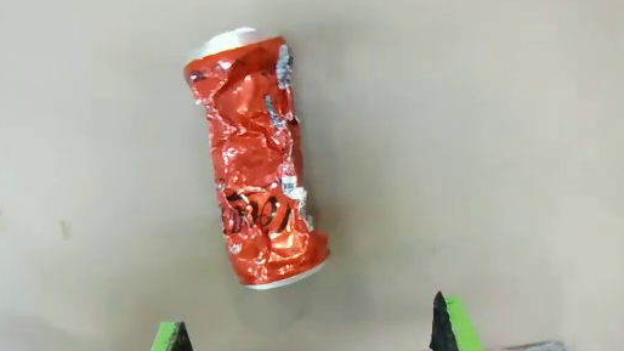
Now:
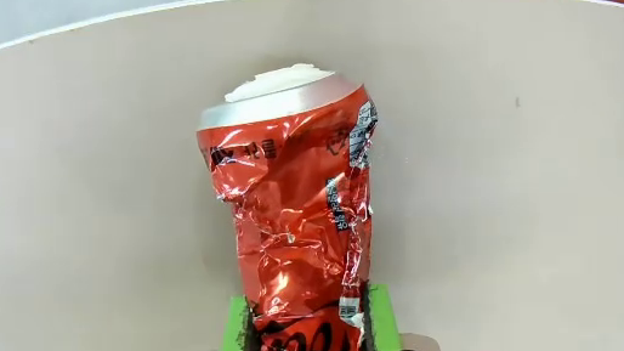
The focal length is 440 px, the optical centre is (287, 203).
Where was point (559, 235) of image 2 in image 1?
[455, 49]
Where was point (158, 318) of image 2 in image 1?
[136, 110]
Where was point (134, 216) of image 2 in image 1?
[127, 34]
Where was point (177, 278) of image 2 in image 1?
[152, 76]
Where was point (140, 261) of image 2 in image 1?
[128, 66]
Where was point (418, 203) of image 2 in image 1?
[321, 16]
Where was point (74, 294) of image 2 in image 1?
[81, 97]
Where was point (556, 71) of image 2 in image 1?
out of view
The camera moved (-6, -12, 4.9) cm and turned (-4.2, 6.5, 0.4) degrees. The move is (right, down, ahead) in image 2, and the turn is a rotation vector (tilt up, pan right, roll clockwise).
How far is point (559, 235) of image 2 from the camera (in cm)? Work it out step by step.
In image 1: (455, 49)
Lens distortion: too large to triangulate
Depth ≈ 18.1 cm
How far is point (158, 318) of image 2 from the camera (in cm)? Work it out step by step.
In image 1: (136, 110)
Lens distortion: too large to triangulate
Depth ≈ 17.9 cm
